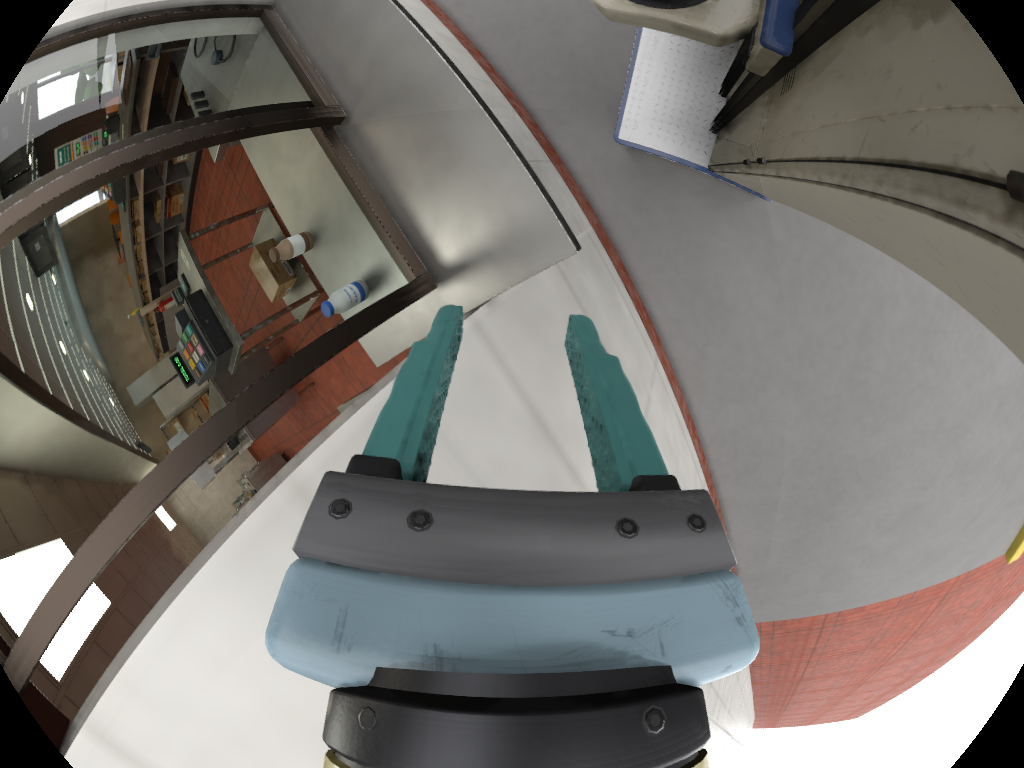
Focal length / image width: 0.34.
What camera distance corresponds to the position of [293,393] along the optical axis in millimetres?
2956

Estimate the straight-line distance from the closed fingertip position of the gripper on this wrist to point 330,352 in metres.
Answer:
0.378

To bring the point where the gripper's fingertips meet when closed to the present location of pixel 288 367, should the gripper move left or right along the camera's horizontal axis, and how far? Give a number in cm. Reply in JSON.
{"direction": "left", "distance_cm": 29.1}

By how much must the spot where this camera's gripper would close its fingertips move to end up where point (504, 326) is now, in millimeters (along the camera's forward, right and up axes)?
(483, -15, 79)

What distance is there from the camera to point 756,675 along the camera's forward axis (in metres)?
3.330

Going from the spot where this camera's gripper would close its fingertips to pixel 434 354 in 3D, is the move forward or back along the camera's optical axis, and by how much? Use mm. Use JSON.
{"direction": "back", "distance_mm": 45}

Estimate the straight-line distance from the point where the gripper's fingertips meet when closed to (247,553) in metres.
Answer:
0.335

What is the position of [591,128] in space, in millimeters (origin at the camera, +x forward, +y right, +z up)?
(1089, 308, 990)

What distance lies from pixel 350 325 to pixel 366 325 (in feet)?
0.091

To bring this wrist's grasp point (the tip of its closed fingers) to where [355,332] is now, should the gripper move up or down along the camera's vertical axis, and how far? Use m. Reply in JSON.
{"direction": "up", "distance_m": 0.048}

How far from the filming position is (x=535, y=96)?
1084mm

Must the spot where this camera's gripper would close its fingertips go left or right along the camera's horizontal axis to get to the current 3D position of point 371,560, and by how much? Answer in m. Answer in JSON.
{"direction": "left", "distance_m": 0.024}

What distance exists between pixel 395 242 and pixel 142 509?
1.874 feet

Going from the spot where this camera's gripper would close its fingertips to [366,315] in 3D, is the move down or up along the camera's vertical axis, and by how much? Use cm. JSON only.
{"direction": "up", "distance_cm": 7.8}

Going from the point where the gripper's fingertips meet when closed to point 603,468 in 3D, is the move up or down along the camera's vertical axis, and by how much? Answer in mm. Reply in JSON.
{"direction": "down", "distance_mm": 52}

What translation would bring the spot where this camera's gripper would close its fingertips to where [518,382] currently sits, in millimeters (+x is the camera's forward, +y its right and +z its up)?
(472, 10, -25)

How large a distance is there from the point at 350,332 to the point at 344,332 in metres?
0.010

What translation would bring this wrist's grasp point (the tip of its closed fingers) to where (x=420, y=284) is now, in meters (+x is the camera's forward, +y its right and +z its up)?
(0.439, -0.167, 0.152)

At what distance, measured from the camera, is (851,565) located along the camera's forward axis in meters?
1.553

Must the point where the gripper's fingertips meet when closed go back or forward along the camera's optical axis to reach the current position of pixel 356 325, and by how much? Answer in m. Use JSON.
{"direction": "forward", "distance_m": 0.321}
